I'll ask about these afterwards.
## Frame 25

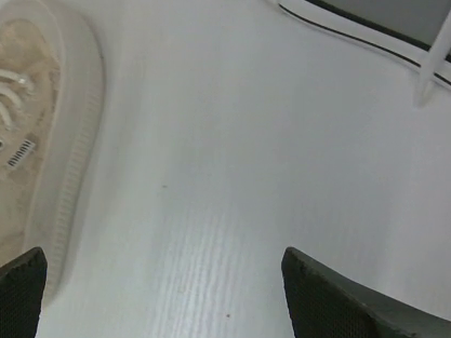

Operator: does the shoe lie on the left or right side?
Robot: Left.
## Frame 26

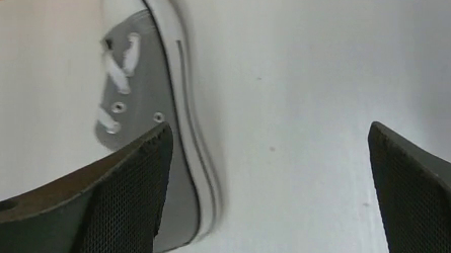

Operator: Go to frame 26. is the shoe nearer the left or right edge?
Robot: Left.
